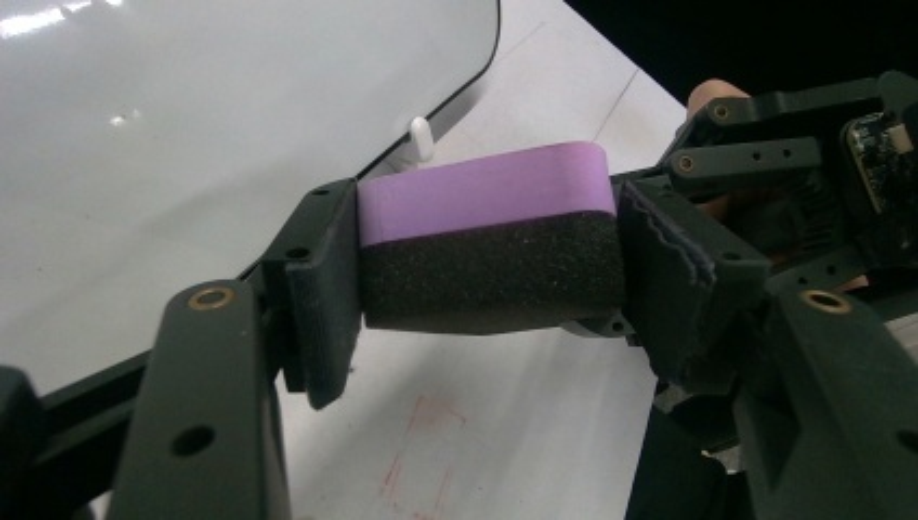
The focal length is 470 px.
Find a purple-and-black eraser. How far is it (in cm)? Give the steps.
Position in the image: (492, 254)
Edge pixels: (361, 259), (616, 227)
Apparent span = √((616 − 361)² + (259 − 227)²) = 257 px
True span ≈ 5.1 cm
Distance = focal length × true span / apparent span = 470 × 5.1 / 257 = 9.3 cm
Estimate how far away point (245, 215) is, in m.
0.174
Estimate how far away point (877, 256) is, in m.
0.143
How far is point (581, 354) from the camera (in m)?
0.261
